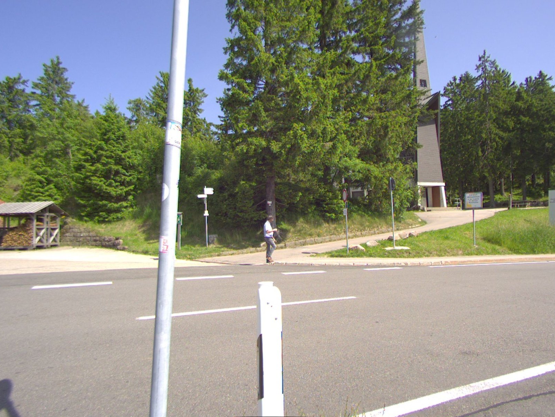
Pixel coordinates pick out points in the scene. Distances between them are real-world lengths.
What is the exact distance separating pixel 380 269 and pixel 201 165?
2063 centimetres

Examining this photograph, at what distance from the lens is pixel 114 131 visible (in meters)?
24.5

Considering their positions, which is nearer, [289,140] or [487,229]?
[289,140]

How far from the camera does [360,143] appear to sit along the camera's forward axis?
76.1 ft

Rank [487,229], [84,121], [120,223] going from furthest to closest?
1. [84,121]
2. [120,223]
3. [487,229]

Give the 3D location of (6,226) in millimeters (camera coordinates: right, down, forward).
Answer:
(-17589, 1139, 21932)

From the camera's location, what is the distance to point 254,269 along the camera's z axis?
32.6ft

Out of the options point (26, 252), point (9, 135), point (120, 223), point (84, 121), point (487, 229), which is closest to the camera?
point (26, 252)

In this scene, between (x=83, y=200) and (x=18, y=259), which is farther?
(x=83, y=200)

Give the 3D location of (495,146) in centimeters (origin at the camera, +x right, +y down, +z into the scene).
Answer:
(3624, -982, 5718)

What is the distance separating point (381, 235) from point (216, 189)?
444 inches

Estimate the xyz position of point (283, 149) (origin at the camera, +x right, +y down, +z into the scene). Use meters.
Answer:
(0.27, -2.70, 16.30)

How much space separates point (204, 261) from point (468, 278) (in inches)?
352

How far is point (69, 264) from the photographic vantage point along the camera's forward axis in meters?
11.7

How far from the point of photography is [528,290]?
7379 mm

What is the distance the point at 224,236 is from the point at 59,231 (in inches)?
490

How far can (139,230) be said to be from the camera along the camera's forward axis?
21.8 meters

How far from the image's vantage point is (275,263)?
11937 millimetres

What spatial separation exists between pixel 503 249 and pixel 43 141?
3138 centimetres

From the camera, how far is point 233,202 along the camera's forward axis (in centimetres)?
2283

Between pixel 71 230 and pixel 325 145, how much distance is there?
17.8 m

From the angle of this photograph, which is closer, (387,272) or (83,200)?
(387,272)

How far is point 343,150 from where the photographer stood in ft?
73.2
